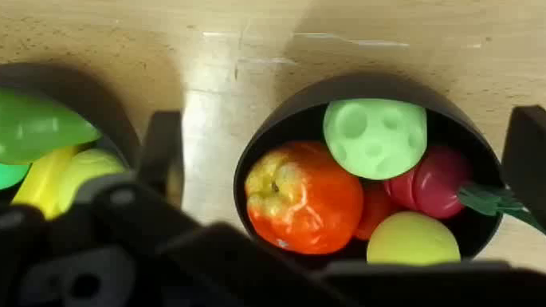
In the horizontal range covered by the big red fruit seen at (304, 197) and the yellow-green round fruit seen at (415, 238), is the yellow-green round fruit seen at (415, 238) at the right or left end?
Answer: right
If this photo were cut into a left photo and a right photo, which one, right or left, would the pale green dimpled ball mostly be missing from?
Answer: left
If you pan a magnifier upward starting at the photo's bottom edge, which of the yellow-green round fruit seen at (415, 238) or the pale green dimpled ball does it pass over first?
Answer: the yellow-green round fruit
If the photo were rotated 360 degrees, which side would the pale green dimpled ball end up on, right or left?
Answer: right
Should the operator aim the camera further right or left to frame the yellow-green round fruit seen at (415, 238) in the middle?
Answer: right
Suppose a haze effect is added that grows stronger toward the top of the picture; which of the pale green dimpled ball or the yellow-green round fruit seen at (415, 238) looks hazier?
Answer: the pale green dimpled ball
